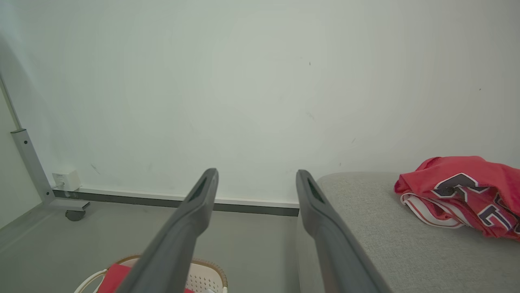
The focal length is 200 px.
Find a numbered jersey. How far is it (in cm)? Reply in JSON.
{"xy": [463, 191], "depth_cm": 25.6}
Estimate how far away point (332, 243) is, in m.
0.07
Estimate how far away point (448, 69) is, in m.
0.57
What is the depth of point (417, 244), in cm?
27.3
